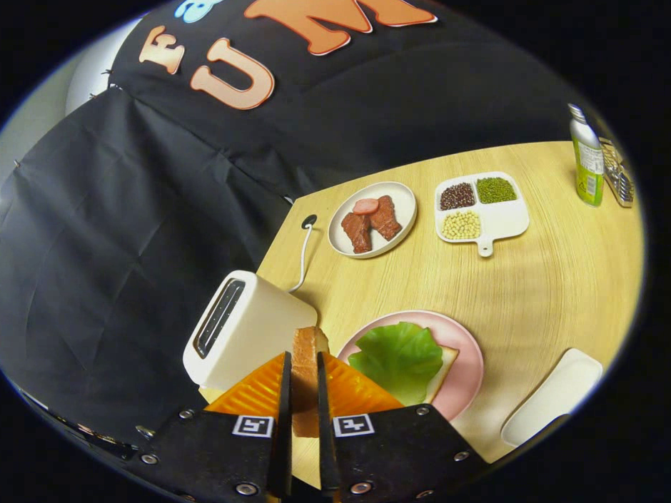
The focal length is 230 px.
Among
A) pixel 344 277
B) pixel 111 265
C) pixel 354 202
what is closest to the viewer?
pixel 344 277

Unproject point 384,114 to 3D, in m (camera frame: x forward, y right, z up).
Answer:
(0.529, 0.147, 0.427)

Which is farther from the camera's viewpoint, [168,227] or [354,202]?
[168,227]

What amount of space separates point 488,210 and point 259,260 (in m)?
1.019

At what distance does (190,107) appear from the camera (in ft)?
2.280

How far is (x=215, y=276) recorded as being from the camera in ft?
3.153

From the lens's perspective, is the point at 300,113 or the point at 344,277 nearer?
the point at 344,277

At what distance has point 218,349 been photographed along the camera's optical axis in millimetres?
263

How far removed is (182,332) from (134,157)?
98.2cm

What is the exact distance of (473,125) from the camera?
1.403 feet

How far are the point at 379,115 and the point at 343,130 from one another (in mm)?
151

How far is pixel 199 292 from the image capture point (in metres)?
0.889

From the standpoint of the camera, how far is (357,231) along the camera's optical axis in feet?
1.538

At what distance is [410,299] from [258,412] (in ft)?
1.016

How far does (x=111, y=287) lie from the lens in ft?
2.015

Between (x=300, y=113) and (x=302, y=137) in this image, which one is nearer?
(x=300, y=113)

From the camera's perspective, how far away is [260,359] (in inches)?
12.21

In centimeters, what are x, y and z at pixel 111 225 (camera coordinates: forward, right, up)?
(64.6, -93.3, 14.1)

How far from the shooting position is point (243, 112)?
69.2 cm

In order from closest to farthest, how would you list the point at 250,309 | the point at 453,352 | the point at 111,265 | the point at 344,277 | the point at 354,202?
the point at 453,352 → the point at 250,309 → the point at 344,277 → the point at 354,202 → the point at 111,265

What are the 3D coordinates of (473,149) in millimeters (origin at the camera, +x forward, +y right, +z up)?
(495, 383, 314)

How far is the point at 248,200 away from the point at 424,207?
88.5 centimetres

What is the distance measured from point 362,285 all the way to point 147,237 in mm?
917
